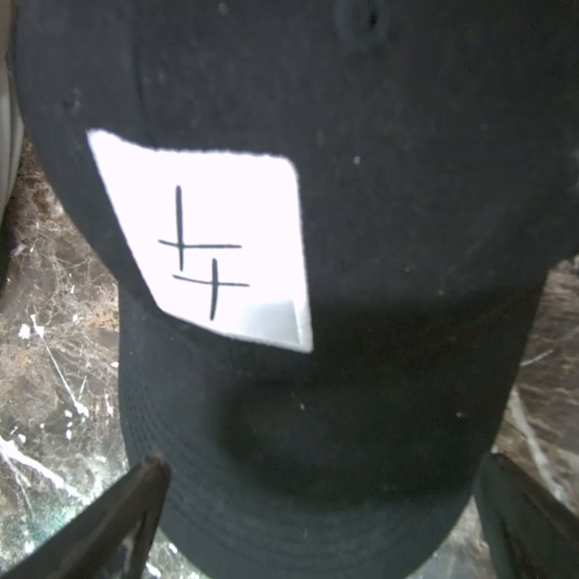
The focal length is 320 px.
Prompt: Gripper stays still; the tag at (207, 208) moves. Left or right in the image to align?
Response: right

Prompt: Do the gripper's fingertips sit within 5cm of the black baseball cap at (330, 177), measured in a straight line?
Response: no

